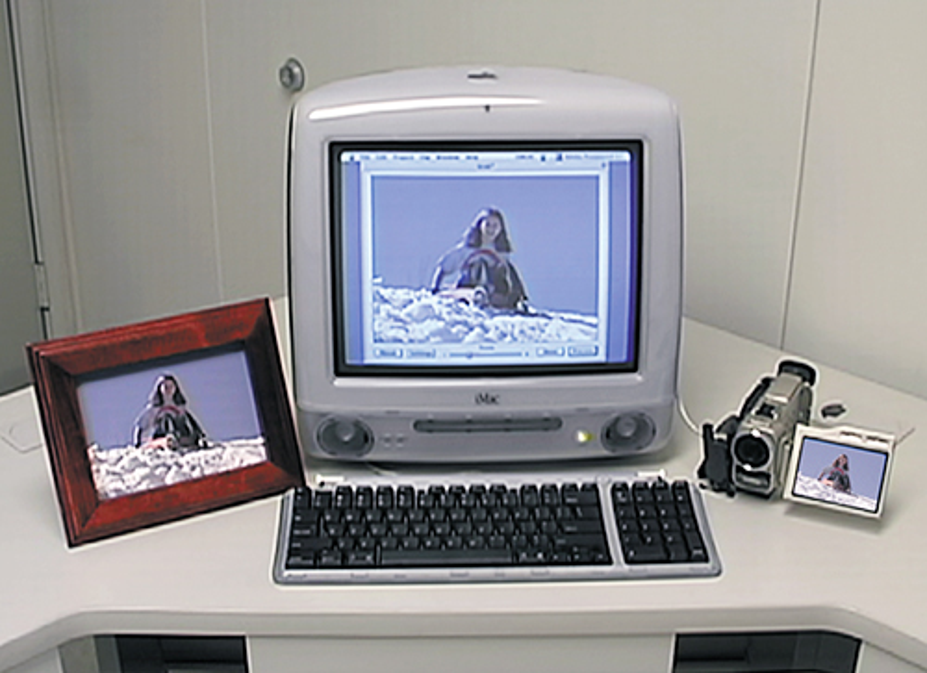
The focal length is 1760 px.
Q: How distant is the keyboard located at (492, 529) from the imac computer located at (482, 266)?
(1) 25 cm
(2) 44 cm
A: (1) 25 cm
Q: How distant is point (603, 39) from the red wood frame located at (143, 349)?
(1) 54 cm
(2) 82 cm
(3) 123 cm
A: (2) 82 cm
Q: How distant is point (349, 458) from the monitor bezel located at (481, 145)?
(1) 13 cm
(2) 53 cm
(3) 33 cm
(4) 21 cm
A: (3) 33 cm
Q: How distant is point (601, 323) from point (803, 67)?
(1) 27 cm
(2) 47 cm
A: (2) 47 cm
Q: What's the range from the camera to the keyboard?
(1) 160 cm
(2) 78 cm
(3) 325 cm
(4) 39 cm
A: (1) 160 cm
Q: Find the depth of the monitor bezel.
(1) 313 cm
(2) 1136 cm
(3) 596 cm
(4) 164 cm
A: (4) 164 cm
